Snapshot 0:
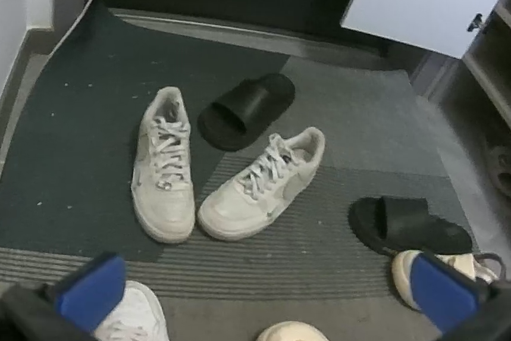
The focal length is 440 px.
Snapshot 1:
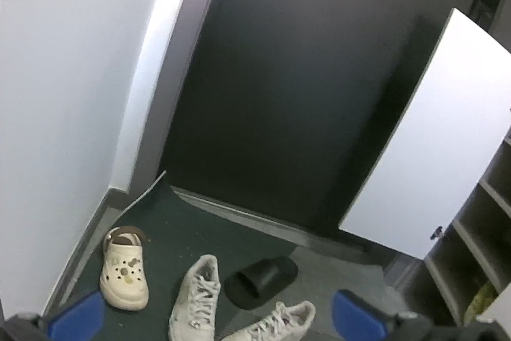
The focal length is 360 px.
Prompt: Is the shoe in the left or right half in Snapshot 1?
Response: left

